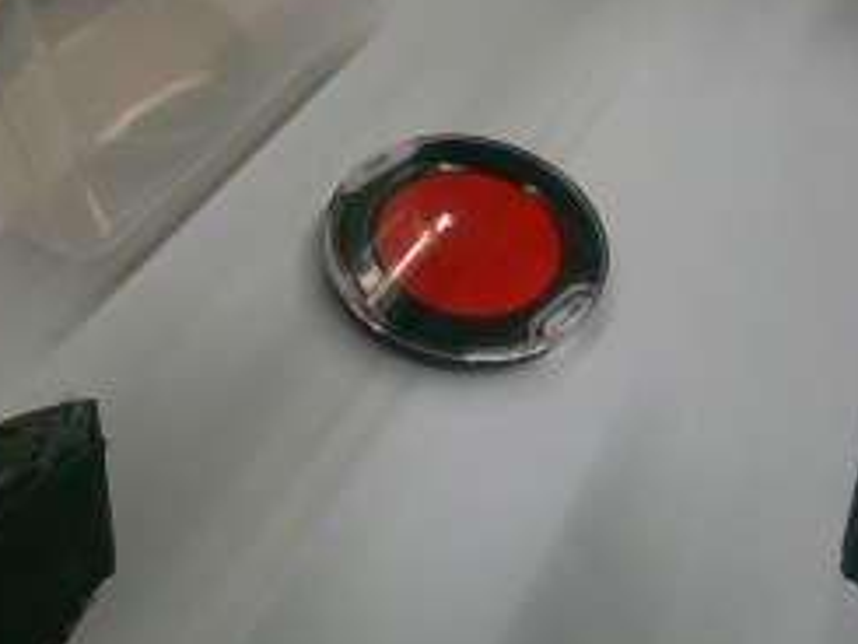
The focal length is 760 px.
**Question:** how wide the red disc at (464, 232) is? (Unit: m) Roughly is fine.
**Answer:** Edge to edge, the red disc at (464, 232) spans 0.04 m.

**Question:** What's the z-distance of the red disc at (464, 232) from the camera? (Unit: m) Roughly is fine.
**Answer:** The red disc at (464, 232) has a depth from the camera of 0.17 m.

